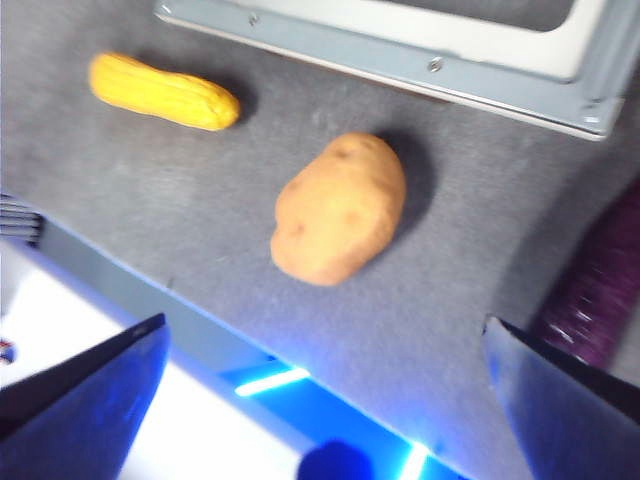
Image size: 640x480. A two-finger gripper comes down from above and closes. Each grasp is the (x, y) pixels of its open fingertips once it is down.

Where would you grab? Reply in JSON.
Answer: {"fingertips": [[301, 164], [390, 268]]}

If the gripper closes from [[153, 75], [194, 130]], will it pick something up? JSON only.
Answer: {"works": false, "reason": "too_narrow"}

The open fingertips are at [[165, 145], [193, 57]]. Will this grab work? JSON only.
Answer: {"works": true}

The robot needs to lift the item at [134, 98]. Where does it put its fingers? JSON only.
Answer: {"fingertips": [[165, 135], [185, 65]]}

